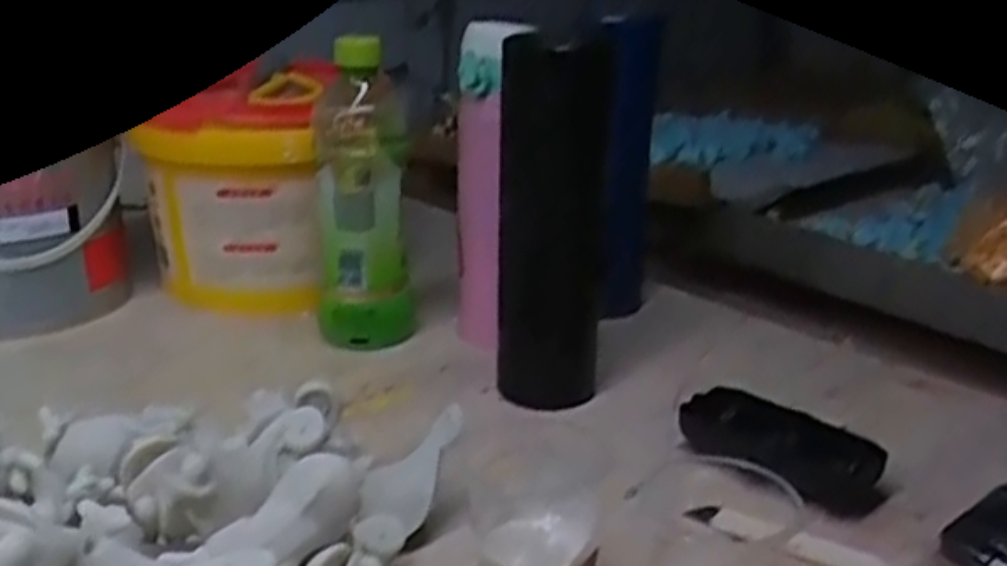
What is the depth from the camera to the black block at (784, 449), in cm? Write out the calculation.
Opposite edges: (678, 411), (882, 497)
Real size parallel to the image plane ≈ 12.3 cm
Size in pixels = √((882 - 678)² + (497 - 411)²) = 221 px
Focal length ≈ 1030 px
Distance from the camera = focal length × real size / size in pixels = 1030 × 12.3 / 221 = 57.3 cm
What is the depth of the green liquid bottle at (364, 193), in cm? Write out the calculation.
Opposite edges: (362, 34), (368, 350)
Real size parallel to the image plane ≈ 21.9 cm
Size in pixels = √((368 - 362)² + (350 - 34)²) = 316 px
Distance from the camera = focal length × real size / size in pixels = 1030 × 21.9 / 316 = 71.4 cm
